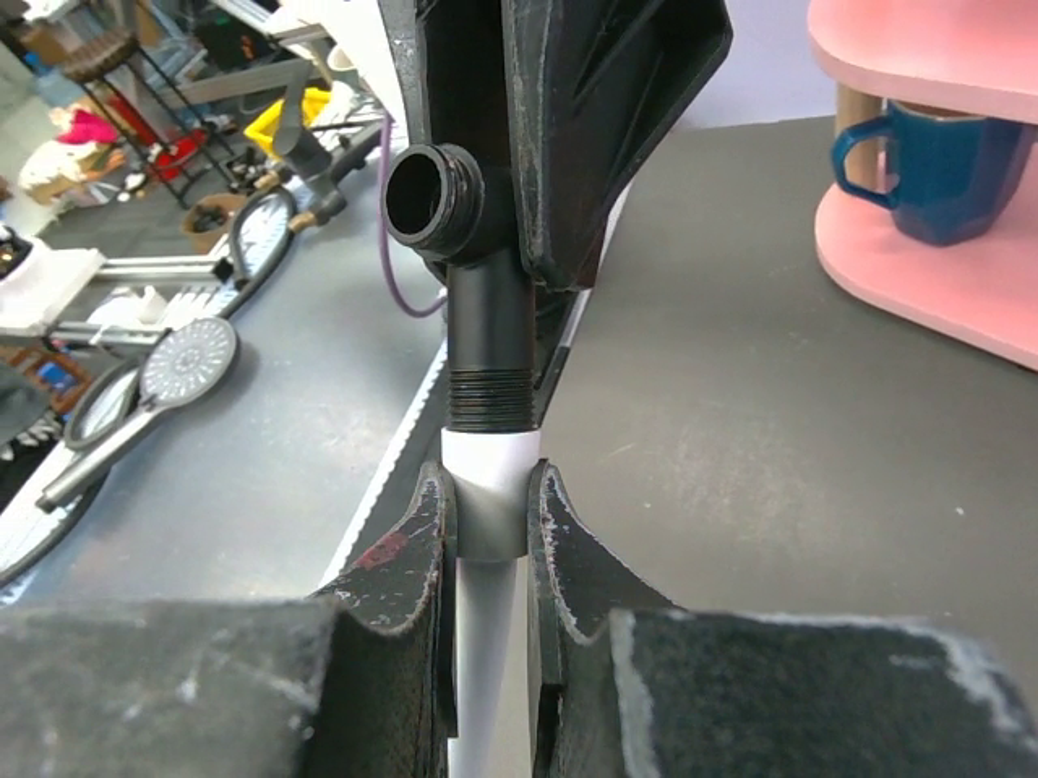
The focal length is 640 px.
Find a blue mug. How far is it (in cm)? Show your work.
Position in the image: (952, 162)
Endpoints: (832, 159), (1016, 190)
Size in the image = √((1016 − 832)² + (190 − 159)²) = 187 px
True size ≈ 12.0 cm
Distance = focal length × true size ÷ size in the image = 640 × 12.0 ÷ 187 = 41.1 cm
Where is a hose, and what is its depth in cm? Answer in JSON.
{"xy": [247, 282], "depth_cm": 79.3}
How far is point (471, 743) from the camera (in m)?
0.15
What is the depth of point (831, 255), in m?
0.48
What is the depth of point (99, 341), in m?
0.82
